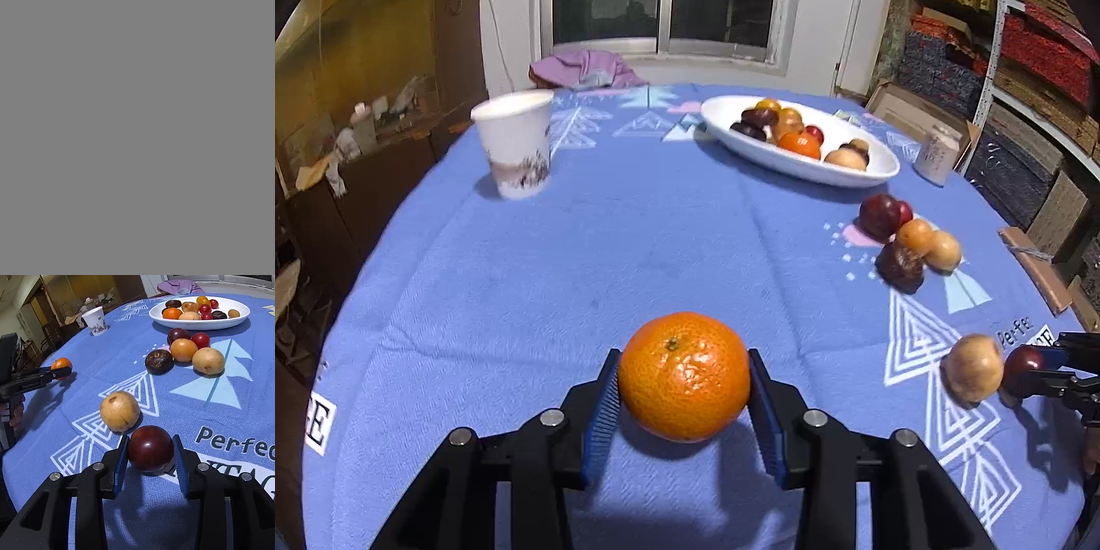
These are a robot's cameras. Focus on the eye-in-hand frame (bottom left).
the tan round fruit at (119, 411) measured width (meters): 0.043
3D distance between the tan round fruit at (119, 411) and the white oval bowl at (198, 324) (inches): 8.2
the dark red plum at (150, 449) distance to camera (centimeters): 10.4
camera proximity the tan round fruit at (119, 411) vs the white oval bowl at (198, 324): tan round fruit
